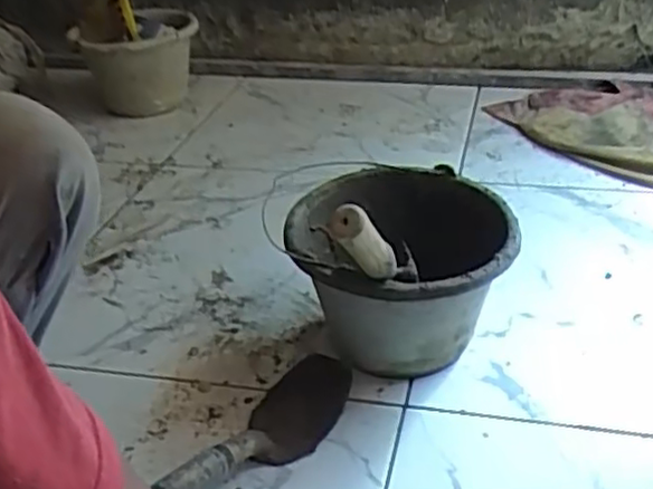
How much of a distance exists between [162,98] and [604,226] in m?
0.859

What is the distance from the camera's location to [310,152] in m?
1.317

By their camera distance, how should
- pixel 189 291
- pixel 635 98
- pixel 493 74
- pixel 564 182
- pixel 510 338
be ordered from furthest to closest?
pixel 493 74, pixel 635 98, pixel 564 182, pixel 189 291, pixel 510 338

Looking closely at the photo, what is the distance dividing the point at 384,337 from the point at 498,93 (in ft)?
2.937

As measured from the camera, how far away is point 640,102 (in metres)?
1.355

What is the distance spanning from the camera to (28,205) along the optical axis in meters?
0.469

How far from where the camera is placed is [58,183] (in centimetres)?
46.5

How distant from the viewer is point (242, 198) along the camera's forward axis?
1184 mm

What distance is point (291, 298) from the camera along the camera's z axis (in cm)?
97.1

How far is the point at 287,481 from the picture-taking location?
72.3cm

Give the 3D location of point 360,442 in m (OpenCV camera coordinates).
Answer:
(0.034, 0.195, 0.752)

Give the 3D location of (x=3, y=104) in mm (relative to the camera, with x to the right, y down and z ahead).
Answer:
(-198, -86, 480)

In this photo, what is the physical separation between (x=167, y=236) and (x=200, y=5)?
2.304 feet

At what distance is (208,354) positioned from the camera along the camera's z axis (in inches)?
34.93

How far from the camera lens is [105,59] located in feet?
4.681

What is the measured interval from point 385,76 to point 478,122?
331mm

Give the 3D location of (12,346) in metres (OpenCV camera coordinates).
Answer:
(-0.108, 0.035, 0.269)

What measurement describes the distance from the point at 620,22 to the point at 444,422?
3.483ft

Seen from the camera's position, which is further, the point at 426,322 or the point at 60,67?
the point at 60,67

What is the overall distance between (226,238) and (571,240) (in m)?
0.482

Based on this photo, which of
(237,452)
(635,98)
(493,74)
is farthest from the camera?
(493,74)

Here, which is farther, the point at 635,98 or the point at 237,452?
the point at 635,98

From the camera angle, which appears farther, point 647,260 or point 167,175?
point 167,175
